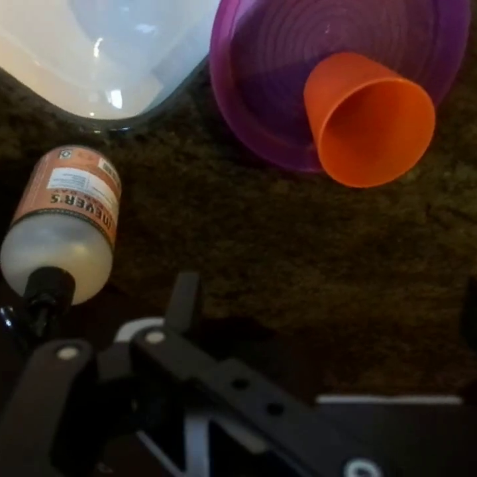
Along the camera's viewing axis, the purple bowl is 352mm out.
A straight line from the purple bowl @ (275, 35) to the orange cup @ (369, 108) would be 88mm long.
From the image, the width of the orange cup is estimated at 94mm.
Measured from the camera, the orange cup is 364mm away.
